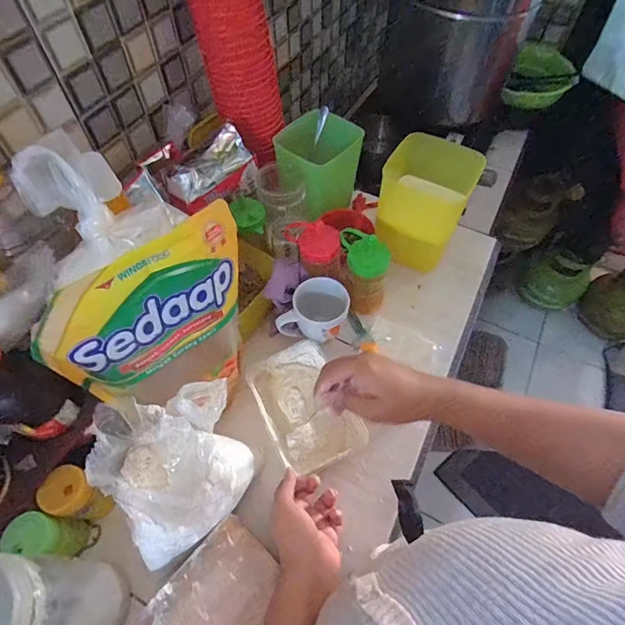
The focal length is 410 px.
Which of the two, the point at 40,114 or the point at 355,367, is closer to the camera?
the point at 355,367

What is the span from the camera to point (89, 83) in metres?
0.51

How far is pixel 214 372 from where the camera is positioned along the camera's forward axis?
0.49 metres

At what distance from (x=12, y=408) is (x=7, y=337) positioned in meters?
0.07

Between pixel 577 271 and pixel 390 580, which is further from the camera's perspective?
pixel 577 271

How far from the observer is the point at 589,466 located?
39.7 cm

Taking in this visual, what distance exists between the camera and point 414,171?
71.7cm

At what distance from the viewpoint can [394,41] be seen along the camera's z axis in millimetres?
980

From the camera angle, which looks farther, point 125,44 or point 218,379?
point 125,44

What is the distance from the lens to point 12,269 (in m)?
0.40

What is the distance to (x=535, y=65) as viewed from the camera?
4.011 ft

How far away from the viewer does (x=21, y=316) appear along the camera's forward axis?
0.39 m

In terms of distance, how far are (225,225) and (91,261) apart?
144 mm

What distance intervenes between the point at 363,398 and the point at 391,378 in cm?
3.4

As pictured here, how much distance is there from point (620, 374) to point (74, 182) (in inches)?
75.85

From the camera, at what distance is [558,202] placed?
1.36m

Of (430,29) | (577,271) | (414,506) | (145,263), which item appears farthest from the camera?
(577,271)

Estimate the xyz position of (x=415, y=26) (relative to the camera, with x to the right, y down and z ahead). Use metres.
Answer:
(0.234, -0.646, 0.927)

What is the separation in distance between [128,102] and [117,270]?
0.35 m

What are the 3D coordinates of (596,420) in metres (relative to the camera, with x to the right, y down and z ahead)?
(0.272, 0.103, 0.393)

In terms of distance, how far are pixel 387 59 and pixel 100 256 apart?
0.93 metres

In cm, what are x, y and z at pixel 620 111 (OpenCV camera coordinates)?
(82.5, -53.7, 109.6)

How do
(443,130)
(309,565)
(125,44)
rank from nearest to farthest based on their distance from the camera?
(309,565)
(125,44)
(443,130)
